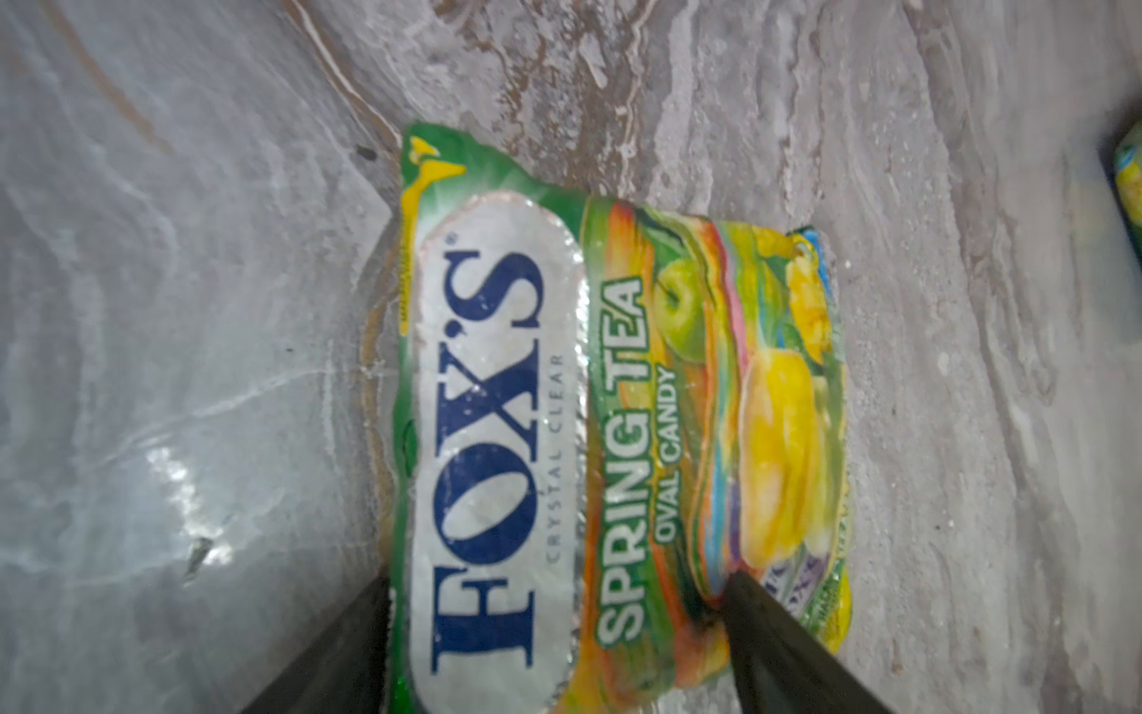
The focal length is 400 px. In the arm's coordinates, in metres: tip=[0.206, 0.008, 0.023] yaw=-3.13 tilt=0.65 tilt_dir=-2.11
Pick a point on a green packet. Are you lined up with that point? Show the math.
Green packet: at (620, 415)
Where the gripper would land if lowered vertically: (556, 600)
Offset right in the image: about 0.006 m
Offset up in the image: about 0.041 m
Image right, in the arm's axes = (cos(yaw), sin(yaw)) = (cos(-3.13), sin(-3.13)) = (-1.000, -0.012)
Image up, in the arm's axes = (-sin(yaw), cos(yaw)) = (0.012, -1.000)
Move = offset right * image right + offset up * image up = 0.006 * (-1.000, -0.012) + 0.041 * (0.012, -1.000) = (-0.006, -0.041) m
Target = tip + move = (0.206, 0.008) + (-0.006, -0.041) = (0.200, -0.033) m
Length of the move = sqrt((-0.006)^2 + (-0.041)^2) = 0.041 m
Lined up (within 0.02 m)? 0.041 >= 0.02, so no
